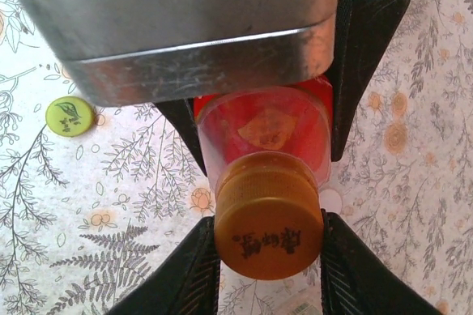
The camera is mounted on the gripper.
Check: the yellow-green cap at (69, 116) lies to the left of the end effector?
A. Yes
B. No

A

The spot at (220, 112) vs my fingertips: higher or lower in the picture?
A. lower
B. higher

B

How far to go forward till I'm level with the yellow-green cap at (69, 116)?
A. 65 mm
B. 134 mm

B

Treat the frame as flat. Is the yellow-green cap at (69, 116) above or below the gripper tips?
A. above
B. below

A

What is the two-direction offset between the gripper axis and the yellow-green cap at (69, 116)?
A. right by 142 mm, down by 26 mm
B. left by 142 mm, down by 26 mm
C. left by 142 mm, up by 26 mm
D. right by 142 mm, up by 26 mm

B

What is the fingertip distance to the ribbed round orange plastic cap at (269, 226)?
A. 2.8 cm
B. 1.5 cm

B

